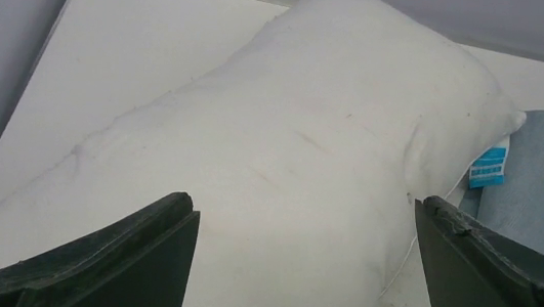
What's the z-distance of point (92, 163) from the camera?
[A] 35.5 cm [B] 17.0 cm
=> A
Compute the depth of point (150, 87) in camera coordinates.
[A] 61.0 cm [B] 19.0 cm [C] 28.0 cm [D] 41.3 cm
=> A
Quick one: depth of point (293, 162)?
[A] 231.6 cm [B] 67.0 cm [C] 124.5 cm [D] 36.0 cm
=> D
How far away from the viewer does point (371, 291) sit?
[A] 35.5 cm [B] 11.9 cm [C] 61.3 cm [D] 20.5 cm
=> A
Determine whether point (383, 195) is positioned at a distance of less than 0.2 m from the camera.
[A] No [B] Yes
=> A
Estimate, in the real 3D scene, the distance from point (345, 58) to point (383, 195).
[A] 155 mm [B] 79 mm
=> A
